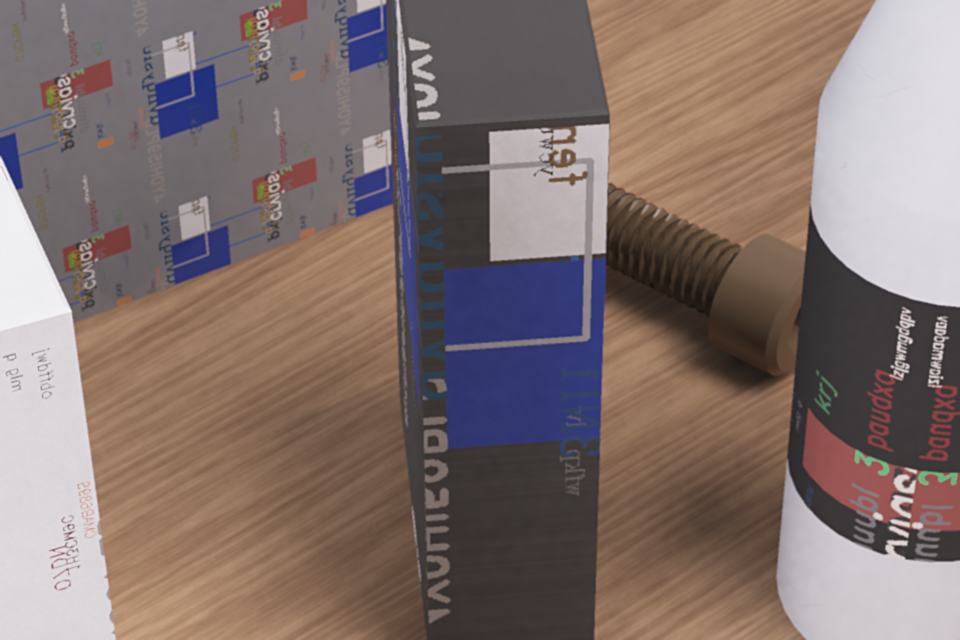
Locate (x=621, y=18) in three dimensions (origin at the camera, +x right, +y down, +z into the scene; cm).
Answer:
(4.0, -8.5, 85.6)

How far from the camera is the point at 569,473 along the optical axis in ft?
2.105

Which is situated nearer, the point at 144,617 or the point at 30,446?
the point at 30,446

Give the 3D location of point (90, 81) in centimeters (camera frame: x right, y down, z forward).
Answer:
(-9.3, -5.7, 71.9)

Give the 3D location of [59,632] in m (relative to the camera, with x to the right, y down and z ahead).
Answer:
(-0.072, 0.053, 0.517)

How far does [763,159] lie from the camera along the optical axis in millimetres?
811

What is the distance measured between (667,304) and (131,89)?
147 mm

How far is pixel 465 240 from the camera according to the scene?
593mm

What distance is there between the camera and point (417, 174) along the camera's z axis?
1.905ft

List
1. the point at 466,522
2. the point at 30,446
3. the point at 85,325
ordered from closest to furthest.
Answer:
the point at 30,446 → the point at 466,522 → the point at 85,325

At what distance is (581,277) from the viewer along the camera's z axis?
60.3 centimetres

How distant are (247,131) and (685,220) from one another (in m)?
0.112

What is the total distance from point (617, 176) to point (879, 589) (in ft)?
0.598

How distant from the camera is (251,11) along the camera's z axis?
73.1 cm

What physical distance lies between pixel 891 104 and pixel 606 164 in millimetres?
56

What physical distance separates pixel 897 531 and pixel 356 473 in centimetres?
14.4

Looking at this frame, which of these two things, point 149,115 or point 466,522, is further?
point 149,115

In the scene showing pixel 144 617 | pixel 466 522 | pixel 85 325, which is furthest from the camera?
pixel 85 325

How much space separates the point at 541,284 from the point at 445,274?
20 millimetres

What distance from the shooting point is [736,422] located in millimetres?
739

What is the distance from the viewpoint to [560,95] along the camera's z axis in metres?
0.578

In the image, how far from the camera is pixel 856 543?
655mm
